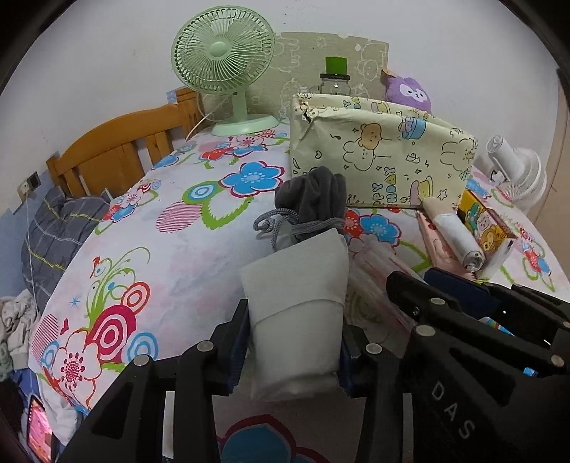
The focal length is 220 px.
Distance of the point at 430,199 from the lens? (in cm) Answer in JSON.
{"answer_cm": 18.6}
How far off is the point at 251,143 from whoever took this picture? (in cm) Answer in JSON.
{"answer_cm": 38.0}
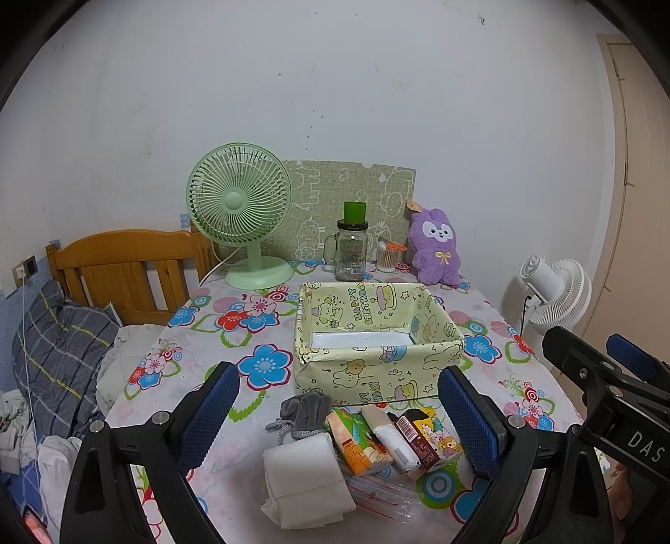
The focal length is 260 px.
Distance of the point at 413,184 from the lens? (in cm) Answer in JSON.
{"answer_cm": 65.3}
How far off is the point at 289,197 from whoever took this picture? (in cm) Answer in JSON.
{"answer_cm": 47.3}
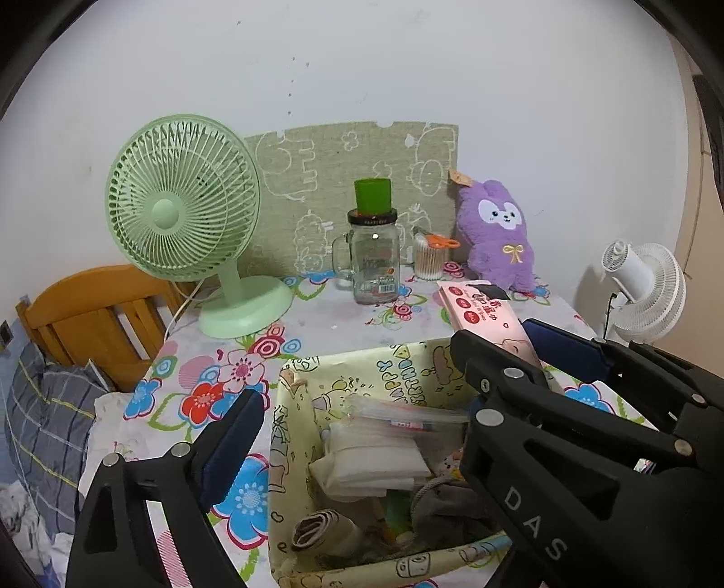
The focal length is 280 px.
Distance of the point at 350,286 from the lens? (in cm) Answer in JSON.
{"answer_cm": 48.6}
How far off is the point at 563,302 from whoever took this picture? (in cm) Answer in JSON.
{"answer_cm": 40.4}
